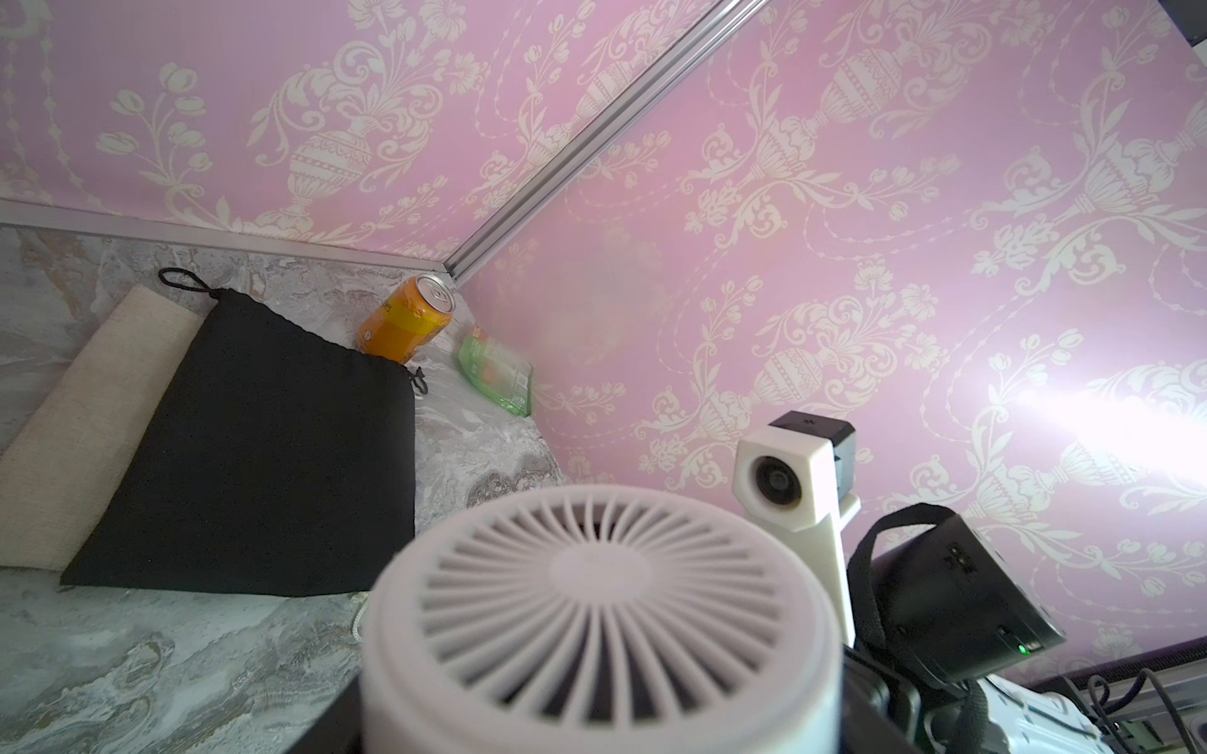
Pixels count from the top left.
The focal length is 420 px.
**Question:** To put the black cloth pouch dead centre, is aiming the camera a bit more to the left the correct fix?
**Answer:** yes

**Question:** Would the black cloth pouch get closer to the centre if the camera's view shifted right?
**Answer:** no

